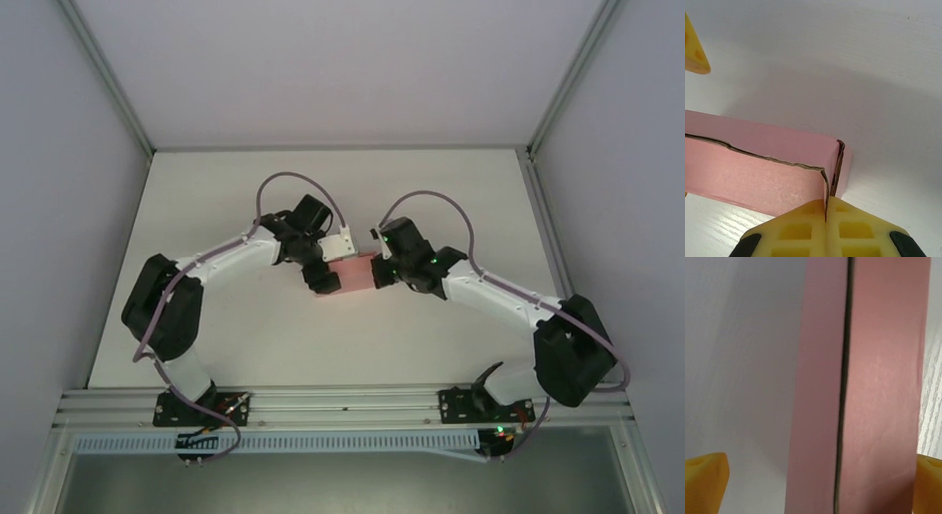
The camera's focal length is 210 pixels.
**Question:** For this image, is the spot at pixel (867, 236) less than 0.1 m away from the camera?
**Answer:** Yes

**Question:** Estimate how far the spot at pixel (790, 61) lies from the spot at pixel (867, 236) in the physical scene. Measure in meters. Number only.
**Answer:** 0.195

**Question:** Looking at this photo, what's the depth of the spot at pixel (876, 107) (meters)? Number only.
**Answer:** 0.197

